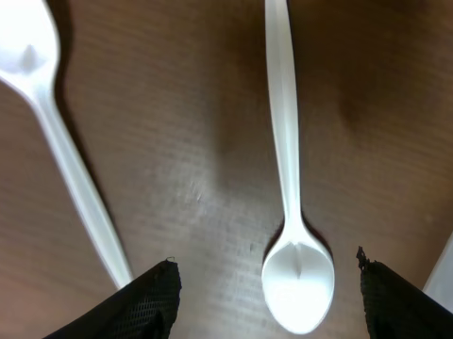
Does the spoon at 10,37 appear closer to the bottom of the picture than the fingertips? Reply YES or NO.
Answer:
NO
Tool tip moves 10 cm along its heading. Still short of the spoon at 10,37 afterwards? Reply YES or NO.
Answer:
NO
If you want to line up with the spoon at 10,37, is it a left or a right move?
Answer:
left
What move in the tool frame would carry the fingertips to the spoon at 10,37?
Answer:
left 10.1 cm, up 6.7 cm, forward 6.0 cm
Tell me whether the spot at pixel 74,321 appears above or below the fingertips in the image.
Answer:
below
